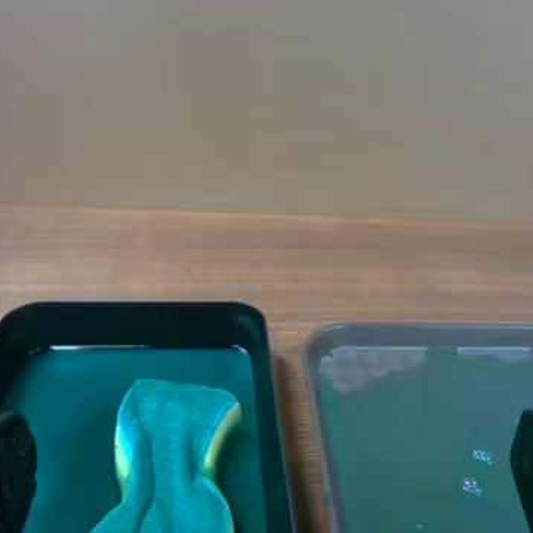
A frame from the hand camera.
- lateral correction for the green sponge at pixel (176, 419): left
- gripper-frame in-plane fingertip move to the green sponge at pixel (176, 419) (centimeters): 5.6 to the left; 12.7 down
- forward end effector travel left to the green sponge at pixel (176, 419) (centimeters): 13.8
